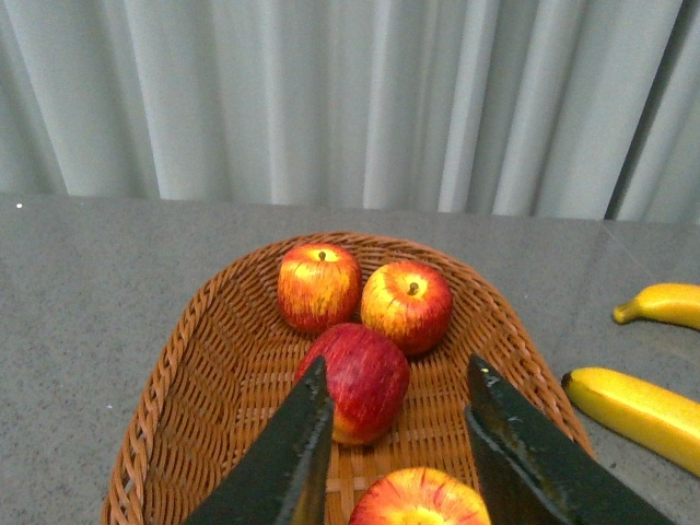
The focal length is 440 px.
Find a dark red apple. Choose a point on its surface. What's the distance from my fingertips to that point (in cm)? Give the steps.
Where the fingertips would meet: at (387, 360), depth ≈ 10.2 cm
Dark red apple: at (360, 381), depth ≈ 24.3 cm
Ahead = object depth - fingertip depth = 24.3 - 10.2 = 14.1 cm
Right of the fingertips ≈ -0.3 cm
Down from the fingertips ≈ 4.1 cm
Straight-line distance = sqrt(ahead^2 + right^2 + down^2) = sqrt(14.1^2 + (-0.3)^2 + 4.1^2) = 14.7 cm
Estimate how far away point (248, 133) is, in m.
0.604
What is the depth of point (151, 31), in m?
0.517
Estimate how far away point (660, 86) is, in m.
0.537
